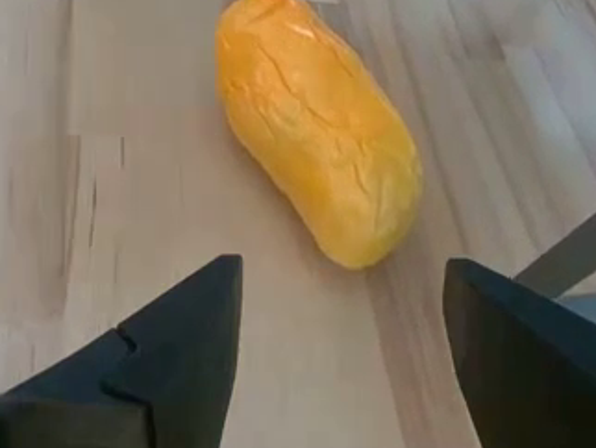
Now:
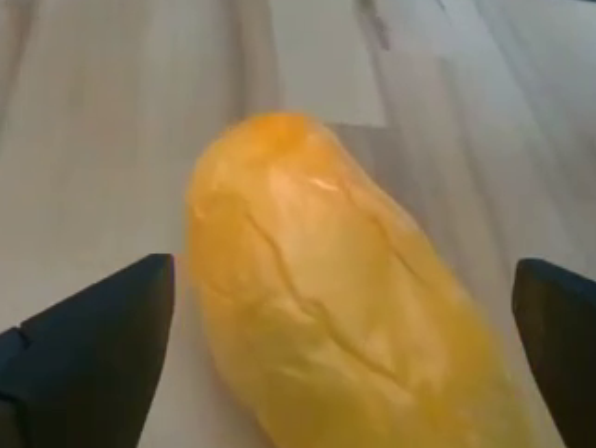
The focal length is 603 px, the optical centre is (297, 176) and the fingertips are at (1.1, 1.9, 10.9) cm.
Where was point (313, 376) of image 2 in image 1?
[299, 132]
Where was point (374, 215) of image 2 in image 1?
[332, 46]
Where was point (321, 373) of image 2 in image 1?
[303, 129]
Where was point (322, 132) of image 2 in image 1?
out of view
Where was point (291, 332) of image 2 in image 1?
[286, 108]
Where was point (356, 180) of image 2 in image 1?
[321, 28]
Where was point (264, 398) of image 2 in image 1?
[270, 148]
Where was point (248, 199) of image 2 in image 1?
[258, 36]
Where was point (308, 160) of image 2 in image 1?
[292, 14]
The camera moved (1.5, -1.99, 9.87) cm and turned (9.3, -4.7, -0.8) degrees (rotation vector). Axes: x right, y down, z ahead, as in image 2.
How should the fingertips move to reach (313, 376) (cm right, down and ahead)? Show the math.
Same point in image 1: (299, 132)
Lens distortion: small
With the camera's turn undone = (299, 132) rotated by (-9.3, 4.7, 0.8) degrees = (349, 231)
Parallax in y = 231 - 376 = -145 px
Pixels from centre = 231 - 176 = 55 px
Depth = (focal length * move down - pixels from centre * move ahead) / parallax = (603 * (-1.99) - 55 * 9.87) / (-145) = (-1199.97 - 542.85) / (-145) = -1742.82 / (-145) = 12.0 cm
Right of the camera = (x - centre x) * depth / focal length = (313 - 297) * 12.0 / 603 = 0.3 cm
Down from the camera = (y - centre y) * depth / focal length = (376 - 176) * 12.0 / 603 = 4.0 cm
From the fingertips = (right, down, depth) - fingertips = (0.3, 4.0, 12.0) - (1.1, 1.9, 10.9) = (-0.8, 2.1, 1.1) cm
Would the fingertips close on that exact spot? no
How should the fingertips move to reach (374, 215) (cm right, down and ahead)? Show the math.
Same point in image 1: (332, 46)
Lens distortion: small
With the camera's turn undone = (332, 46) rotated by (-9.3, 4.7, 0.8) degrees = (382, 146)
Parallax in y = 146 - 215 = -69 px
Pixels from centre = 146 - 176 = -30 px
Depth = (focal length * move down - pixels from centre * move ahead) / parallax = (603 * (-1.99) - (-30) * 9.87) / (-69) = (-1199.97 - (-296.1)) / (-69) = -903.87 / (-69) = 13.1 cm
Right of the camera = (x - centre x) * depth / focal length = (374 - 297) * 13.1 / 603 = 1.7 cm
Down from the camera = (y - centre y) * depth / focal length = (215 - 176) * 13.1 / 603 = 0.8 cm
From the fingertips = (right, down, depth) - fingertips = (1.7, 0.8, 13.1) - (1.1, 1.9, 10.9) = (0.6, -1.1, 2.2) cm
Would the fingertips close on that exact spot? no
